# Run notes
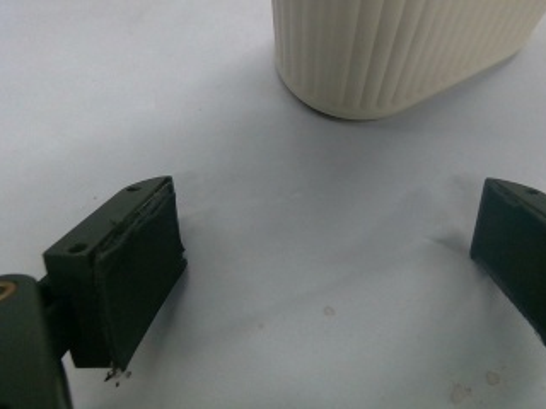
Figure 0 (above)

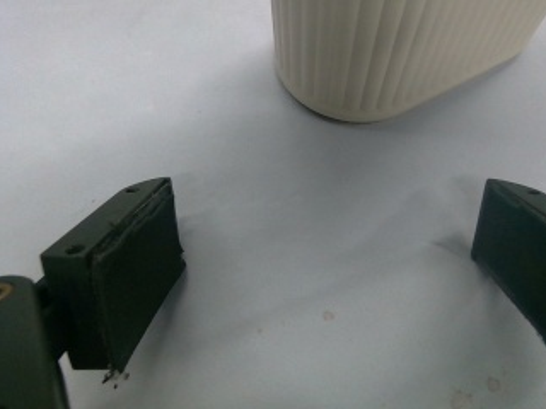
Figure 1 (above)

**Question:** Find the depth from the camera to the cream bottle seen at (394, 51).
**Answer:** 4 inches.

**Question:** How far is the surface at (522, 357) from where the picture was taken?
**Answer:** 3 inches.

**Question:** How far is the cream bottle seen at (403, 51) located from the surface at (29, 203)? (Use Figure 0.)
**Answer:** 5 inches.

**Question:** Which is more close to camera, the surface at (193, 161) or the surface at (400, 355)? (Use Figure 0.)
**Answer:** The surface at (400, 355).

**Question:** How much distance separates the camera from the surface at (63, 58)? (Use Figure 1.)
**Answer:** 5 inches.

